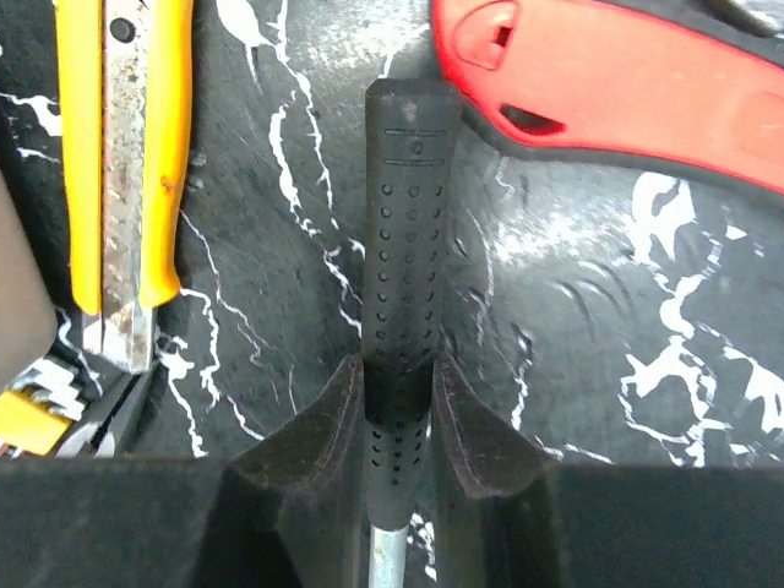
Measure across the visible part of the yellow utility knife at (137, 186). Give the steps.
Actual size ≈ 3.0 cm
Edge pixels: (65, 186), (181, 186)
Size in pixels = 181 − 65 = 116 px
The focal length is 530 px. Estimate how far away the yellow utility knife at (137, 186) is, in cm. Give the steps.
Distance from the camera = focal length × actual size ÷ size in pixels = 530 × 3.0 ÷ 116 = 13.7 cm
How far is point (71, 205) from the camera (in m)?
0.140
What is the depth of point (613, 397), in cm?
17.0
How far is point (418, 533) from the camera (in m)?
0.193
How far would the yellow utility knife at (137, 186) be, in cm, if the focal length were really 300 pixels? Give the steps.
Distance from the camera = focal length × actual size ÷ size in pixels = 300 × 3.0 ÷ 116 = 7.8 cm
